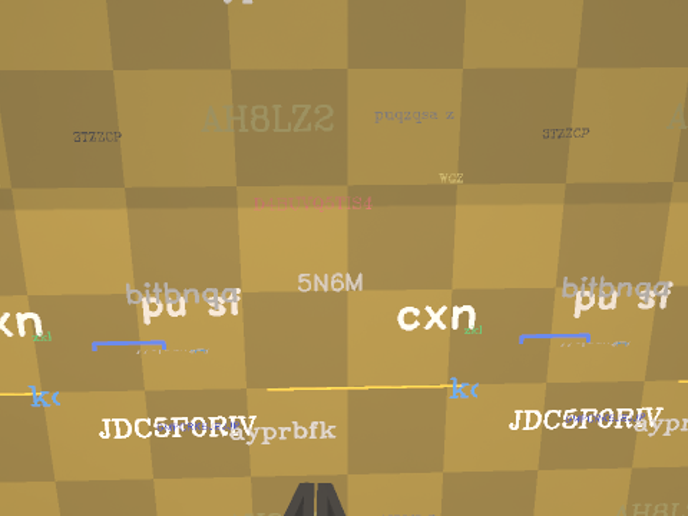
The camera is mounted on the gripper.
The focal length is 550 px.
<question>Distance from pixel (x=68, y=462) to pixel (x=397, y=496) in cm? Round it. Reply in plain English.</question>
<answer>As the crow flies, pixel (x=397, y=496) to pixel (x=68, y=462) is 16 cm.</answer>
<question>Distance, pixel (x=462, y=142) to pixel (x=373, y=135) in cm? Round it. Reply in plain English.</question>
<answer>In the real scene, pixel (x=462, y=142) and pixel (x=373, y=135) are separated by 4 cm, point to point.</answer>
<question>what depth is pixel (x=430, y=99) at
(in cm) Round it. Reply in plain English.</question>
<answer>From the look of it, pixel (x=430, y=99) is 23 cm from the camera.</answer>
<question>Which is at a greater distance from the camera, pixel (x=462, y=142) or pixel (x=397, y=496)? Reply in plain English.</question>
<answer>In terms of distance to the camera, between pixel (x=462, y=142) and pixel (x=397, y=496) the larger belongs to pixel (x=397, y=496).</answer>
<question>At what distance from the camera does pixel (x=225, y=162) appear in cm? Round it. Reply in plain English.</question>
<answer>Seen from the camera, pixel (x=225, y=162) lies at a depth of 23 cm.</answer>
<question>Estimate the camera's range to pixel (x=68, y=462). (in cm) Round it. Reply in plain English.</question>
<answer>The image puts pixel (x=68, y=462) at a depth of 26 cm.</answer>
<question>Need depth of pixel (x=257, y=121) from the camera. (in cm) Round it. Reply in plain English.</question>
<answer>In this image, the depth of pixel (x=257, y=121) is roughly 22 cm.</answer>
